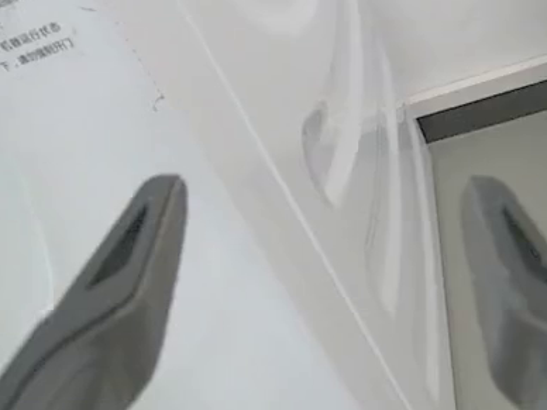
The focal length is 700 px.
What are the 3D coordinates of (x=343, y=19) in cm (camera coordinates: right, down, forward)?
(5.8, -15.6, 56.8)

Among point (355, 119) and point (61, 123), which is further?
point (355, 119)

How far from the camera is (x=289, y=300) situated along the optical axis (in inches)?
11.98

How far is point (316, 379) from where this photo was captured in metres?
0.335

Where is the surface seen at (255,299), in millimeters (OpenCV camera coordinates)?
(-7, 40, 303)

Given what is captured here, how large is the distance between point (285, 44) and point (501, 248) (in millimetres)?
320

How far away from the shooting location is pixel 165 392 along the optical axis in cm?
35.6

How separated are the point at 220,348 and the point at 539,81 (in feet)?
1.949

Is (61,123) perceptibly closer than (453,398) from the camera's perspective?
Yes

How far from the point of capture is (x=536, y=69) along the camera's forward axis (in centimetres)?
76.3

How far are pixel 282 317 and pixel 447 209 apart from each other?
1.619 feet

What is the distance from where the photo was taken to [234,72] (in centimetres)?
30.6

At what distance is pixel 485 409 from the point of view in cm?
57.0

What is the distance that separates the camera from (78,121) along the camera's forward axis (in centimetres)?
25.1

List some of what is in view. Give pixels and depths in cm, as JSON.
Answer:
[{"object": "washing machine", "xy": [200, 123], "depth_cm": 26.3}]

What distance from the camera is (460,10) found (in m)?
0.737

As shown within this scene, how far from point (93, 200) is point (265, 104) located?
3.98 inches
